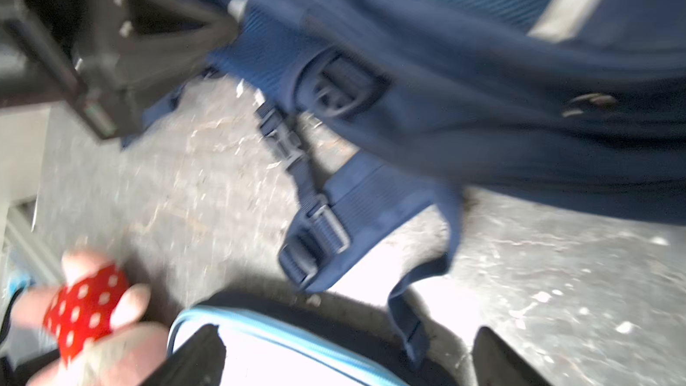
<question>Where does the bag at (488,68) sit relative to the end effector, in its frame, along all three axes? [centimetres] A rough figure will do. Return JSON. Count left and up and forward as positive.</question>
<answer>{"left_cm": -6, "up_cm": 7, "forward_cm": 5}</answer>
